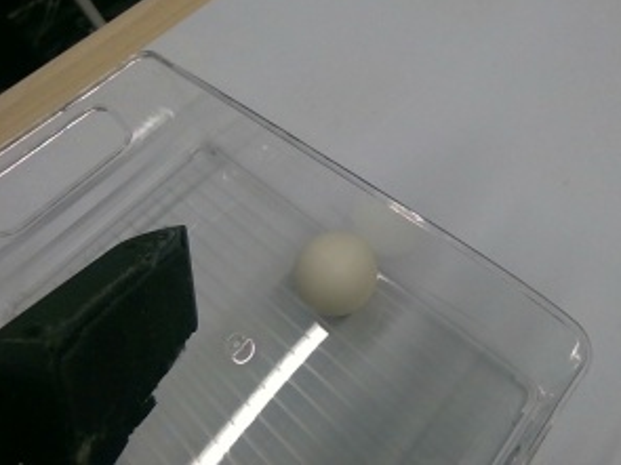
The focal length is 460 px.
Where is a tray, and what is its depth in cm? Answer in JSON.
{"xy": [430, 379], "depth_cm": 21.8}
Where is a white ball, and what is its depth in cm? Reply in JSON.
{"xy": [337, 261], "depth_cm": 21.5}
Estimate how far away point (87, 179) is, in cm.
30.5
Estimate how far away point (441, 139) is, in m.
0.29
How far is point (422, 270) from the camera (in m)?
0.25
